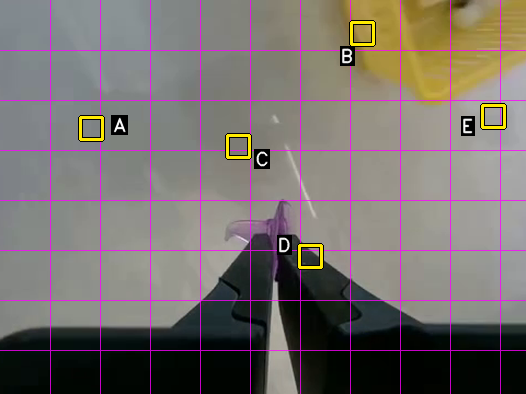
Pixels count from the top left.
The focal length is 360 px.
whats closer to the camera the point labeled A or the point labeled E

the point labeled A

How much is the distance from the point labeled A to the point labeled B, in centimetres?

13.9 cm

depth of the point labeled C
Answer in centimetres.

18.8 cm

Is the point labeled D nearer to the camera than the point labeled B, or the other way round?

the point labeled D

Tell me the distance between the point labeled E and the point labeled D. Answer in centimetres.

18.8 cm

